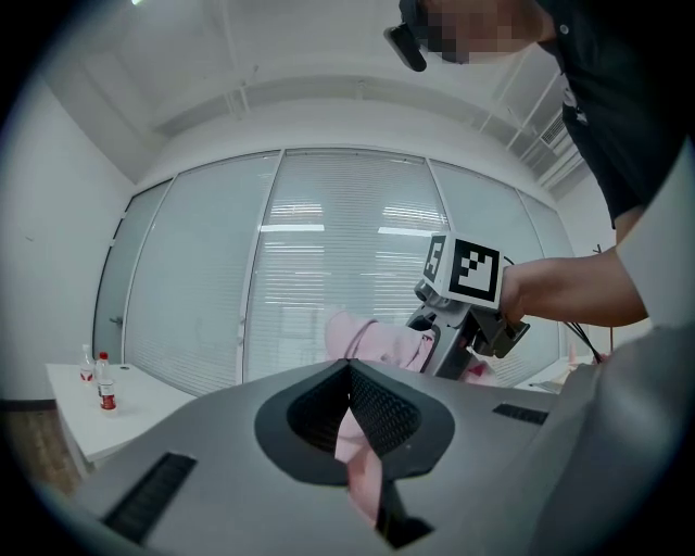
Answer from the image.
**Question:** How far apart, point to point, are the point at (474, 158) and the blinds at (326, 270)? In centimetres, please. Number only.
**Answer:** 182.7

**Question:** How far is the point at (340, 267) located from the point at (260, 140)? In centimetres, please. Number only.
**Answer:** 135.9

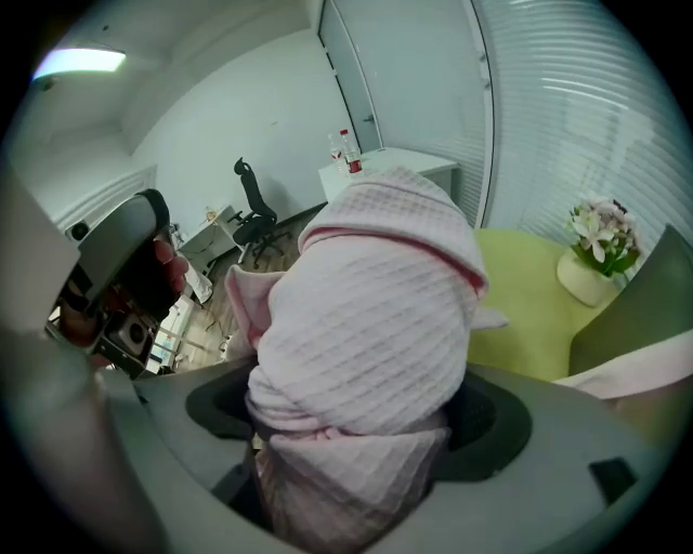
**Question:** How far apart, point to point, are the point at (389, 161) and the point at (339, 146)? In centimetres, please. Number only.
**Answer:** 30.3

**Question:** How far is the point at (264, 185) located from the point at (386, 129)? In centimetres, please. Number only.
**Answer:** 183.7

